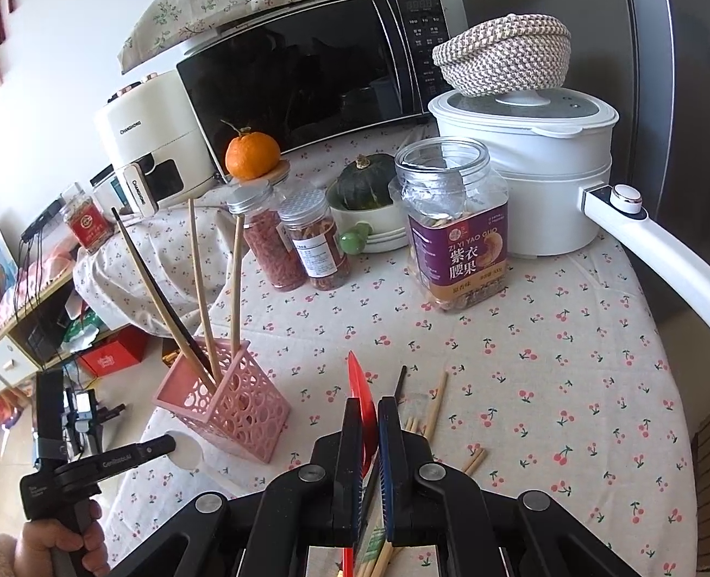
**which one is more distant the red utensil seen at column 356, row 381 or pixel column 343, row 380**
Pixel column 343, row 380

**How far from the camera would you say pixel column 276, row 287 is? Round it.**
Around 46 cm

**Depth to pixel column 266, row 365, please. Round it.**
Around 37 cm

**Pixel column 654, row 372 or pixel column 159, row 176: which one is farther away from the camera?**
Pixel column 159, row 176

